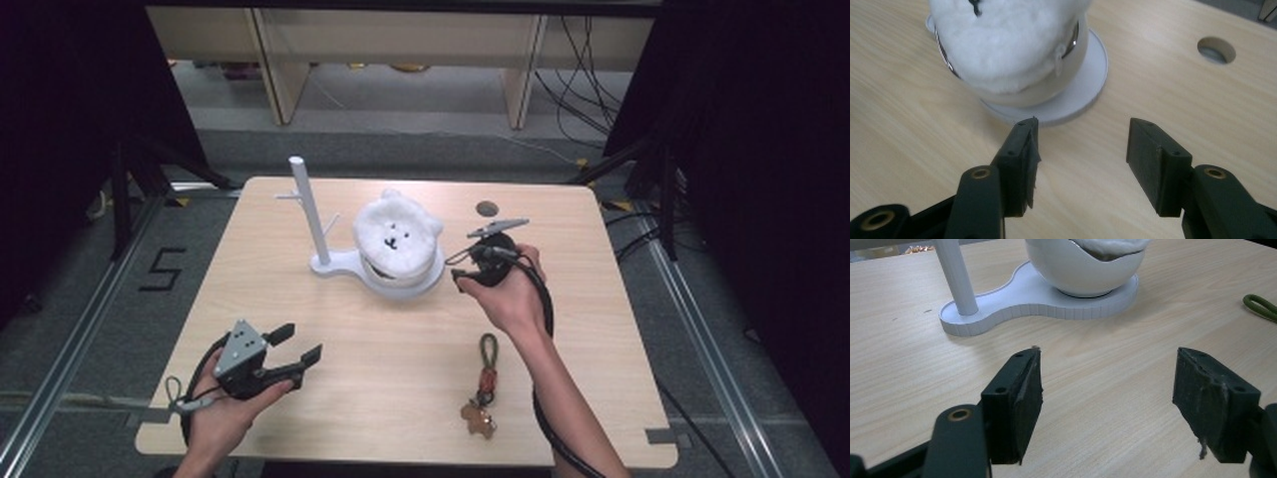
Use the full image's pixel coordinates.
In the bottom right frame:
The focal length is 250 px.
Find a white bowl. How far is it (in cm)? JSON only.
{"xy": [1084, 264], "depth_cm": 23.3}
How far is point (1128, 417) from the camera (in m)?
0.184
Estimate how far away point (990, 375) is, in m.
0.211
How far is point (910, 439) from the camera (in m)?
0.164
